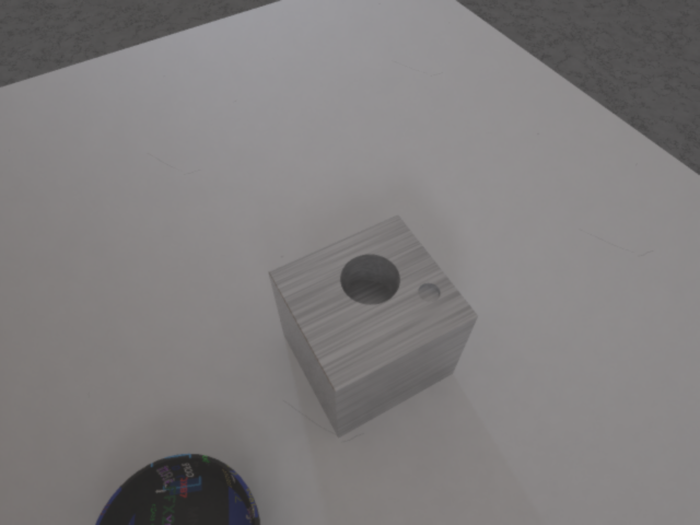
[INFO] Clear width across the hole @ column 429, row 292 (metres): 0.01 m
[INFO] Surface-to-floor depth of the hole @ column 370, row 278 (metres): 0.03 m
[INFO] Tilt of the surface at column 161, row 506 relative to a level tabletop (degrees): 0 deg
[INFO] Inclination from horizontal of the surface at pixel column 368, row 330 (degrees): 0 deg
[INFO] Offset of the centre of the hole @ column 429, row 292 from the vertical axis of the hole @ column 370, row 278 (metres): 0.03 m
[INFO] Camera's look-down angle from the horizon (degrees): 56 deg
